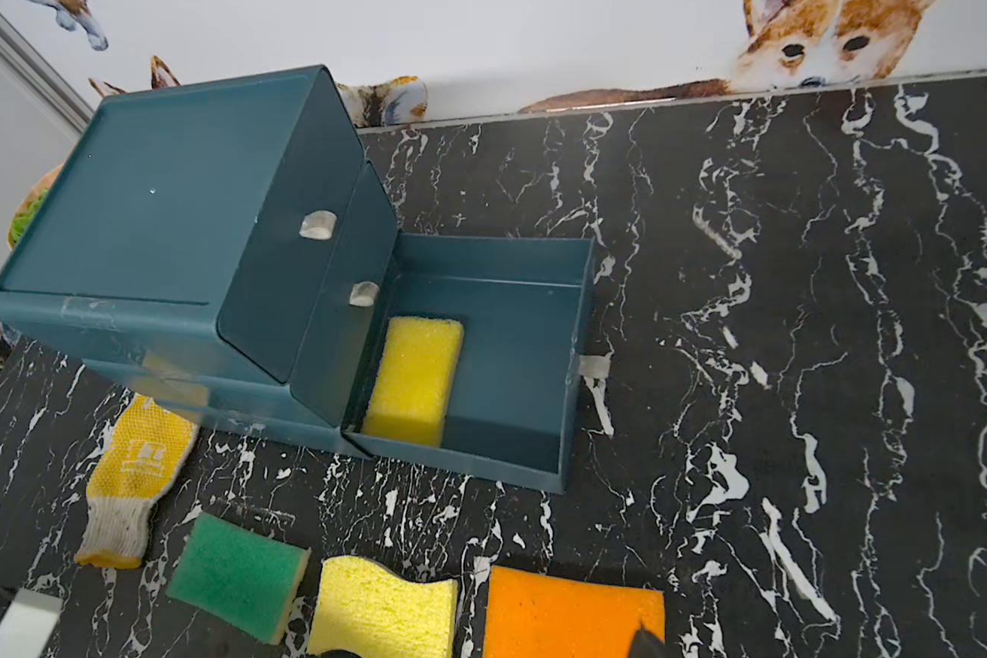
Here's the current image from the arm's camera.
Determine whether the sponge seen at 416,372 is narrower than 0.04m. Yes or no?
no
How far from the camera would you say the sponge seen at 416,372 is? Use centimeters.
about 45.1cm
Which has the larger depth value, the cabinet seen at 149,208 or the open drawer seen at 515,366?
the open drawer
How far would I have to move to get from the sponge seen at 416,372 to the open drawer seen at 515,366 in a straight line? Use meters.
about 0.088m
